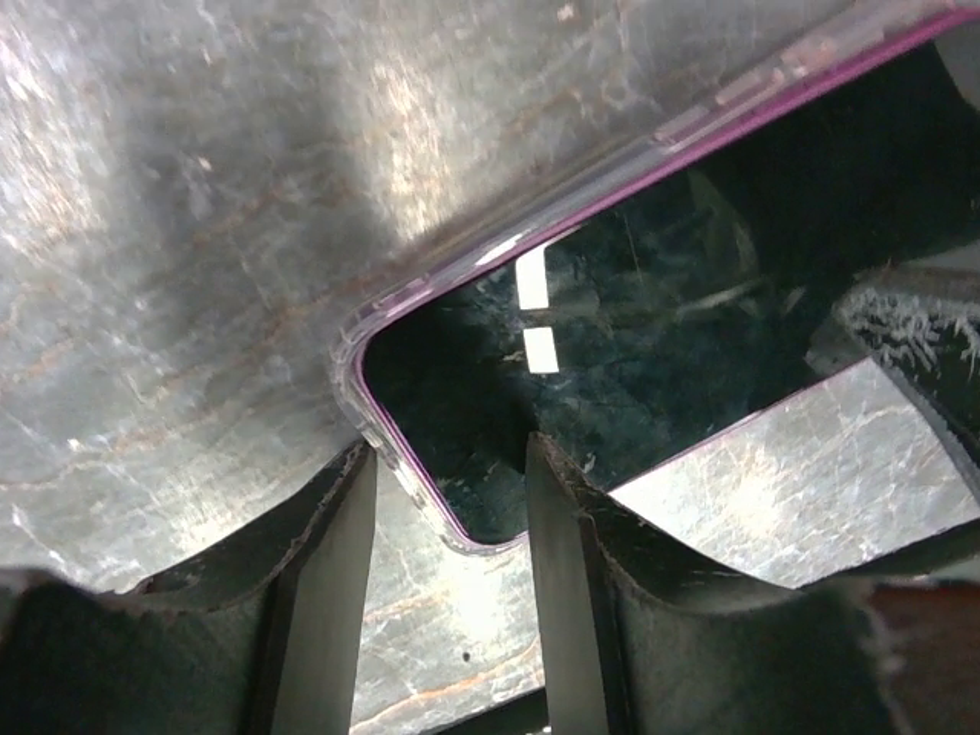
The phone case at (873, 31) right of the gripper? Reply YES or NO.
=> YES
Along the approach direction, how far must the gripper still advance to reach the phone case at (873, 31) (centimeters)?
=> Roughly 6.3 centimeters
